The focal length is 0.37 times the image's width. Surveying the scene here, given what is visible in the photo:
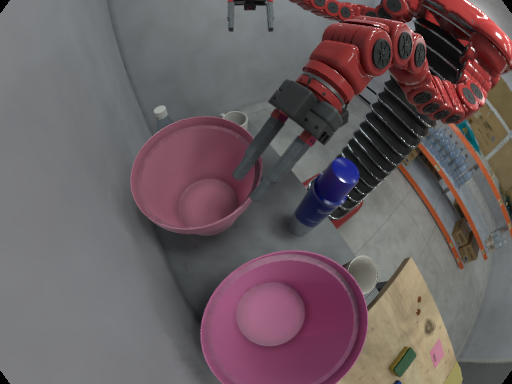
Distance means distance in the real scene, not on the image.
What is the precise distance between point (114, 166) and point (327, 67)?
0.443 m

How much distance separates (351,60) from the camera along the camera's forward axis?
0.470 feet

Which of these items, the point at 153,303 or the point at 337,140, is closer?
the point at 153,303

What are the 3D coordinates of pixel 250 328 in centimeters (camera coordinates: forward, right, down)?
(36.9, -1.3, 32.7)

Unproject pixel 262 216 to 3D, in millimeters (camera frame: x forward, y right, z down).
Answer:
(512, 18, 67)

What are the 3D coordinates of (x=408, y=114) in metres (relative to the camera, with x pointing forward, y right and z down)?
(0.610, 0.699, -0.355)

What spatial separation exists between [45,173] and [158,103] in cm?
168.6

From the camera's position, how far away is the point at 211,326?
23.0 centimetres

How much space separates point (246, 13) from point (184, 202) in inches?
65.56

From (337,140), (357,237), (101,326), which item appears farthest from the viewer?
(337,140)

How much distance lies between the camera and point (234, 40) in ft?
4.241

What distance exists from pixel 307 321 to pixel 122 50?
5.910 feet

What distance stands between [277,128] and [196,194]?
36.7cm

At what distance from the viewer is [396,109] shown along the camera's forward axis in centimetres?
65.0

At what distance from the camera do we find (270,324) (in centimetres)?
37.6

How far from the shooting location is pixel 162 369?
0.130 m

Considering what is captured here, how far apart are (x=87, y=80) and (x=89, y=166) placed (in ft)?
0.851

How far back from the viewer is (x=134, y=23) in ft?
2.388

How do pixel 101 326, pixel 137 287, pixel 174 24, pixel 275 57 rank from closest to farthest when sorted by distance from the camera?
pixel 101 326, pixel 137 287, pixel 174 24, pixel 275 57

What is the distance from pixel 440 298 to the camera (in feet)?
3.652

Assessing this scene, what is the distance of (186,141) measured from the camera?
1.406ft

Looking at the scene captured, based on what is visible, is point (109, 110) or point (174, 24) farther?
point (174, 24)

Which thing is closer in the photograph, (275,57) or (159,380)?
(159,380)
